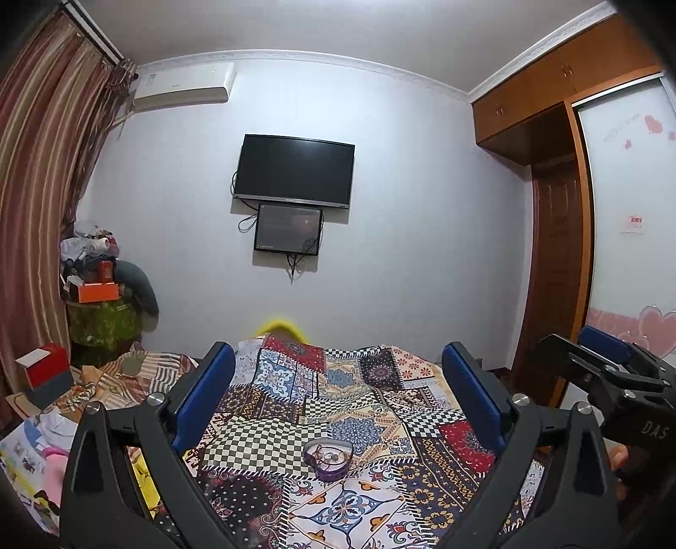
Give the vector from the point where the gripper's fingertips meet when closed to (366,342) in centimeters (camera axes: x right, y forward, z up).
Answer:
(19.4, 163.0, -45.2)

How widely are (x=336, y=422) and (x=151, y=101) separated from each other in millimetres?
2324

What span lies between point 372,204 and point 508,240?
50.92 inches

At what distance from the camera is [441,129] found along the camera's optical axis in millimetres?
1739

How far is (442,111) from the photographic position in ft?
5.674

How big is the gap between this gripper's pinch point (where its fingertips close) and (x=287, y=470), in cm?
43.0

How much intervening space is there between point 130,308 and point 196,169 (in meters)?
1.028

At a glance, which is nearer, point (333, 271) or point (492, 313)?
point (333, 271)

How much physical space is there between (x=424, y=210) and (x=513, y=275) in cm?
107.9

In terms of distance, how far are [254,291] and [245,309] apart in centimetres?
13.4

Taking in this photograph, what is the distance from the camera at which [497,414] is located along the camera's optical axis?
2.68 inches

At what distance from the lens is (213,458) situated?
373mm

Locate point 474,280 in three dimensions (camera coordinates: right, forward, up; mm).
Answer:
(1079, 1873, -67)

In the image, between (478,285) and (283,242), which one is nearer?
(283,242)

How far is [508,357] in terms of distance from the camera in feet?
6.597

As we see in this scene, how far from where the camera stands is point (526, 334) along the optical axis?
182.7cm

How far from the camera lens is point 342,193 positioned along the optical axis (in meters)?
1.584

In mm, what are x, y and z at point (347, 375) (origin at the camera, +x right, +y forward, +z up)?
(30, 931, -389)

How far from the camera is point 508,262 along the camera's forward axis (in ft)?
6.329

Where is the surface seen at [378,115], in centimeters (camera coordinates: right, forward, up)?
(28.8, 164.9, 114.7)

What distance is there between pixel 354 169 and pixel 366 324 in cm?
105.6

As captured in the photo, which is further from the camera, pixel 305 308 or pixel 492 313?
pixel 492 313

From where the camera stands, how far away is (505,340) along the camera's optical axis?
2002 millimetres

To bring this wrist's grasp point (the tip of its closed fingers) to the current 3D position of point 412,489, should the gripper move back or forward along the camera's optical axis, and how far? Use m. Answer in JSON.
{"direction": "forward", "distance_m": 0.175}

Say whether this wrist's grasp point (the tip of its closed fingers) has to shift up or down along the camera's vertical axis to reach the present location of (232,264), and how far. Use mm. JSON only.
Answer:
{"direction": "up", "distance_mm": 87}
